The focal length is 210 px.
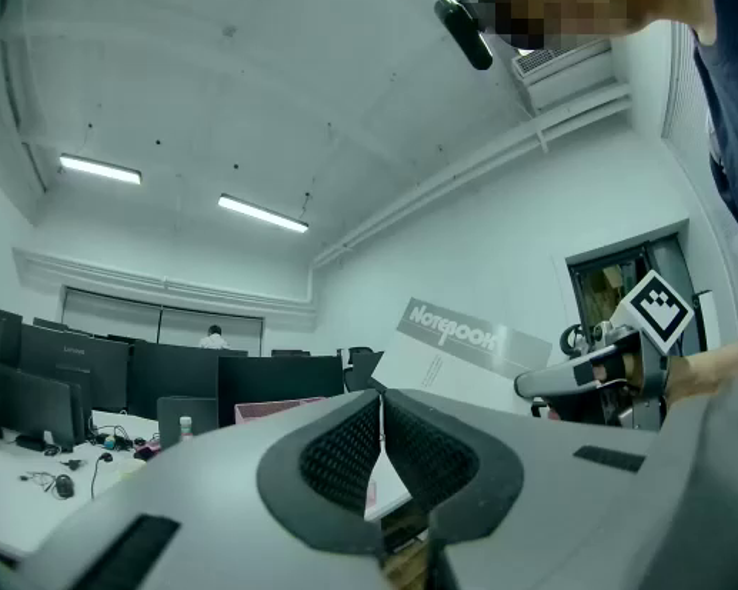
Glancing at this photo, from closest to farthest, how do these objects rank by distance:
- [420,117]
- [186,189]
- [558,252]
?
[558,252] < [420,117] < [186,189]

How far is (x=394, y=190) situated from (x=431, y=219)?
0.785 meters

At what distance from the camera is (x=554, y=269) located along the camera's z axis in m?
1.542

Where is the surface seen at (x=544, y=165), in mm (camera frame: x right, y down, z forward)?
(1789, -1319, 1600)

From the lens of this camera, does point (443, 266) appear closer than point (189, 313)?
Yes

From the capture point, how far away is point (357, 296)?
352.8 centimetres

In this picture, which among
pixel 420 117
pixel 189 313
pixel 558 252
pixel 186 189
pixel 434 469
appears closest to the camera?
pixel 434 469

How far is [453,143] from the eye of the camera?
84.28 inches

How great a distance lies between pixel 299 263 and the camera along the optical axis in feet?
13.255

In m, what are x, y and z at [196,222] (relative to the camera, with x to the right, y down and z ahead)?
(-2.795, -1.148, 2.847)

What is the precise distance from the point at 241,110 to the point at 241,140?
390 millimetres

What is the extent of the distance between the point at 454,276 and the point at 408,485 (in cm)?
245.6

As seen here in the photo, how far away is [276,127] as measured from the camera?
6.203ft

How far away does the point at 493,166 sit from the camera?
1.816 metres

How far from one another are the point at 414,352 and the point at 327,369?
759 mm

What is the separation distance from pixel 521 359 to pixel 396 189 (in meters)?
3.199

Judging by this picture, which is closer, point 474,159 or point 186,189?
point 474,159

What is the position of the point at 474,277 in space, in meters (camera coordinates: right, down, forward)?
(1.123, -0.178, 2.138)

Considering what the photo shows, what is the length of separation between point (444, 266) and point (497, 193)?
3.371 feet

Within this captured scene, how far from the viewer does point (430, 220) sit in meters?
2.661

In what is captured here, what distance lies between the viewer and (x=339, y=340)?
12.200ft

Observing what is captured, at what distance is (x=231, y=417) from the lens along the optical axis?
24.43 inches

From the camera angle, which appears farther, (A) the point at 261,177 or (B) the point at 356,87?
(A) the point at 261,177
